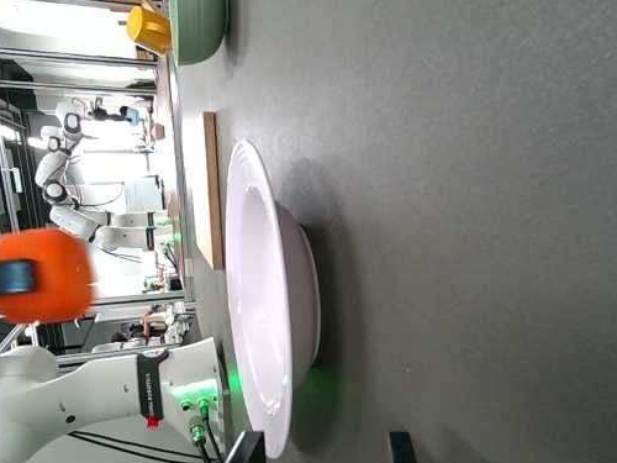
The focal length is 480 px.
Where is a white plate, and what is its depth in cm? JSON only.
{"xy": [272, 319], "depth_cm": 38.2}
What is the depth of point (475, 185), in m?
0.15
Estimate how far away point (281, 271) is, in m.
0.24
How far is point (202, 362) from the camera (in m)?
0.87
